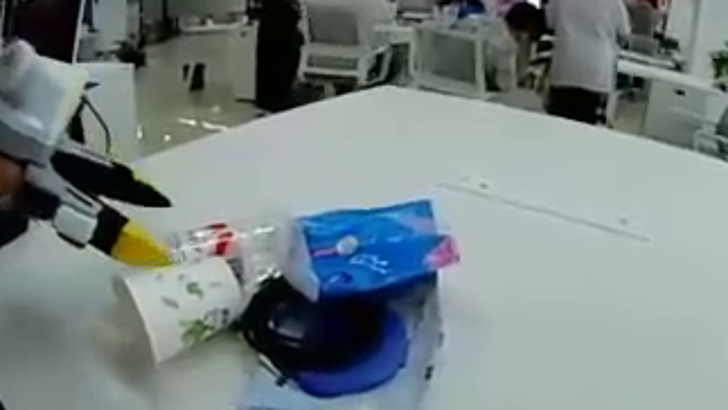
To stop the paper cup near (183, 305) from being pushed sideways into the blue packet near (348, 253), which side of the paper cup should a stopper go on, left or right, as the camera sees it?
right
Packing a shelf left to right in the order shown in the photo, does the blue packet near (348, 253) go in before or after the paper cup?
after
